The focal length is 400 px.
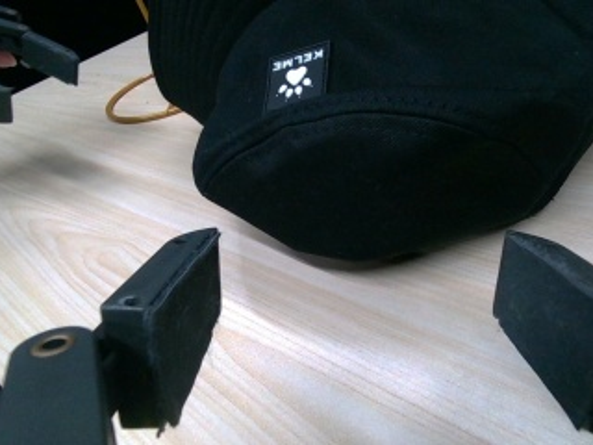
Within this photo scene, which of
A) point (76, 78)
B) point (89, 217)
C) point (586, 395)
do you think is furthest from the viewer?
point (76, 78)

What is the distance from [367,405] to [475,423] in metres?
0.034

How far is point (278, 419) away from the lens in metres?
0.137

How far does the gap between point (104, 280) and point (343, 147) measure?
0.156 meters

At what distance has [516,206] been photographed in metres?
0.153

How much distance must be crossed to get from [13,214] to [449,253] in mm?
311

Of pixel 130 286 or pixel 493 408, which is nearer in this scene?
pixel 130 286

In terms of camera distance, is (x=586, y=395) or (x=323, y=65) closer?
(x=586, y=395)

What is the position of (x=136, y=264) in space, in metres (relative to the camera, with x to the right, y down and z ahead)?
(-0.087, 0.023, 0.224)

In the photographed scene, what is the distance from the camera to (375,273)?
6.78 inches

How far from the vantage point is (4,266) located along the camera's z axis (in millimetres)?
259

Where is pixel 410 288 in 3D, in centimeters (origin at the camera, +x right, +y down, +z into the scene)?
(4.7, 2.7, 16.2)

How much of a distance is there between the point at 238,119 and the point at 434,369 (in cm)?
11.9

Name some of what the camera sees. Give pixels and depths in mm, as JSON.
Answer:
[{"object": "hat", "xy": [390, 139], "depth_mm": 132}, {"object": "small white-printed label", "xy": [299, 75], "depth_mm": 154}]

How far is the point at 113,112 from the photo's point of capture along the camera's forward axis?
43.0 centimetres

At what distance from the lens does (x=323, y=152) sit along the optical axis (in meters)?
0.141

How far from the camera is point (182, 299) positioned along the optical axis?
7.9cm

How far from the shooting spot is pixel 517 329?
0.088 metres
